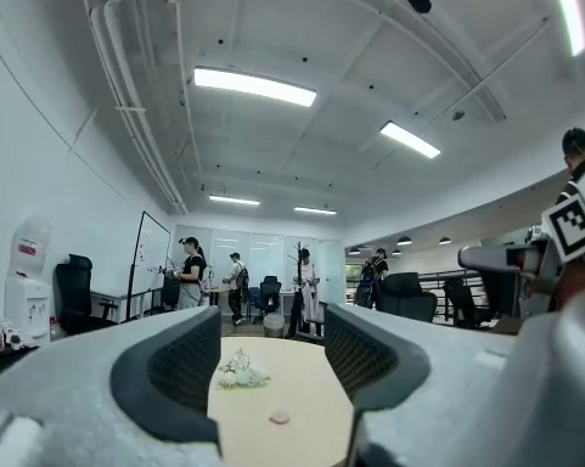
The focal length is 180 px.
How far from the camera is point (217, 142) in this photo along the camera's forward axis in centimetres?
334.5

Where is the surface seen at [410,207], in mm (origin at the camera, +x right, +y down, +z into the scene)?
(2814, -575, 3988)

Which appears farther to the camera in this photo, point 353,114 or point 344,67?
point 353,114

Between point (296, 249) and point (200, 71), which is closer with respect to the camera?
point (200, 71)

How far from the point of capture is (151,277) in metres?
1.939

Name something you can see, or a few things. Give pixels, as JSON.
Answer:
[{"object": "disc", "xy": [280, 415]}]

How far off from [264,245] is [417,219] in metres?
4.039

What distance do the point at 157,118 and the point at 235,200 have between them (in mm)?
2309

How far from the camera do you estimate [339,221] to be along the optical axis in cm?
635.9

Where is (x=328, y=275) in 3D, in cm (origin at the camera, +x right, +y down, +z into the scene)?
(119.3, 137.5, 594.6)

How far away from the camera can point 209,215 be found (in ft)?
16.134

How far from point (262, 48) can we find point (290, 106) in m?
1.069

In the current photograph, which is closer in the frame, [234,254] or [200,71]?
[200,71]

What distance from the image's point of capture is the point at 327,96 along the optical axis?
2337 mm

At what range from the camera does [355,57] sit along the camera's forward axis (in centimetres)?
164.2

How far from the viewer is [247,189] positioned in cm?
503.3

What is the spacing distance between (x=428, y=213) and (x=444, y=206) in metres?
0.390

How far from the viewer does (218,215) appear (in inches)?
197.19
